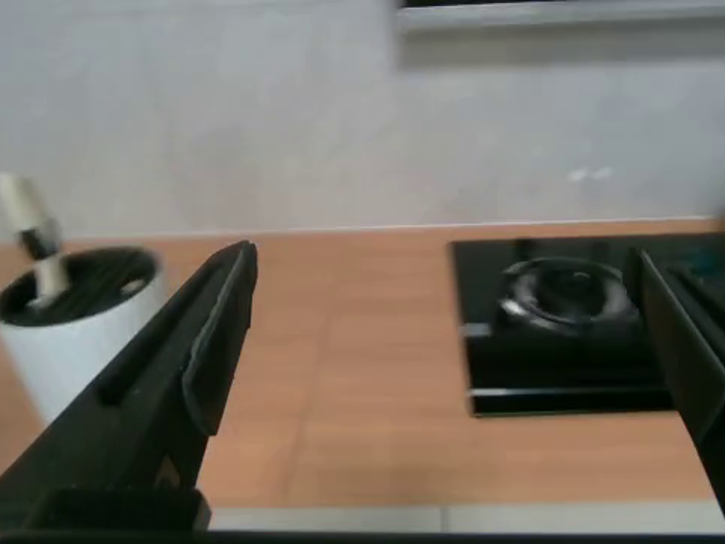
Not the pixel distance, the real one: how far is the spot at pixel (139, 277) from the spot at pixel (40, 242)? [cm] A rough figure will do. 8 cm
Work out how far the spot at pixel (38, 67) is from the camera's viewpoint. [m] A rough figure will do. 0.88 m
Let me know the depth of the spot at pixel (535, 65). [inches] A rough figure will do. 32 in
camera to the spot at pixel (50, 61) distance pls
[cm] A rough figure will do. 87 cm
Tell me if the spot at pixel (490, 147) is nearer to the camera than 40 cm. no
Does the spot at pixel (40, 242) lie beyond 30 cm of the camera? yes
